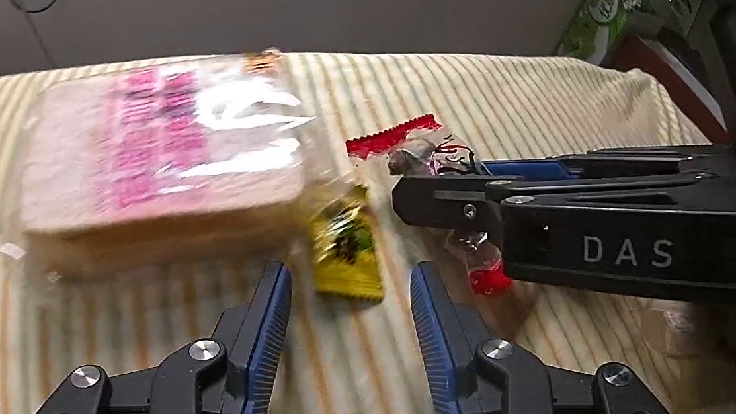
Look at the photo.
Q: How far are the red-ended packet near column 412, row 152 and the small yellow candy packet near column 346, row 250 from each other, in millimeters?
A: 49 millimeters
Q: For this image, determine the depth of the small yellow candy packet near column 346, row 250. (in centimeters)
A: 14.7 centimeters
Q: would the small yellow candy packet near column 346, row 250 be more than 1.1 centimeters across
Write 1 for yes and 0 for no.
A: 1
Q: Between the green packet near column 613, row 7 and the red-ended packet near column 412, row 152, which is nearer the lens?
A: the red-ended packet
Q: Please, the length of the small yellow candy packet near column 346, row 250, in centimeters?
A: 3.8 centimeters
